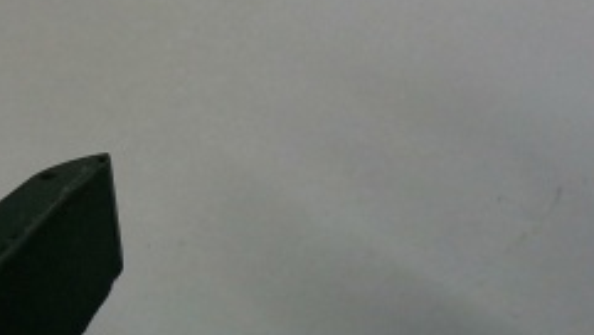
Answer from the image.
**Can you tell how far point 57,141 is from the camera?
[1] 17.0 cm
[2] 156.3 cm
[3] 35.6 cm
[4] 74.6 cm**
1

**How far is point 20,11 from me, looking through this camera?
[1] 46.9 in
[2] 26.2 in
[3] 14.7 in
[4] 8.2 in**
4

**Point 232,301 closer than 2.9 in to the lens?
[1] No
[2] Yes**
1

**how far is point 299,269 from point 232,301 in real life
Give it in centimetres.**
1.9 cm.

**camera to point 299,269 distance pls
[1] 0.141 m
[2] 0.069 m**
1

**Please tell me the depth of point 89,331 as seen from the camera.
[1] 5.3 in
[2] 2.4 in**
1

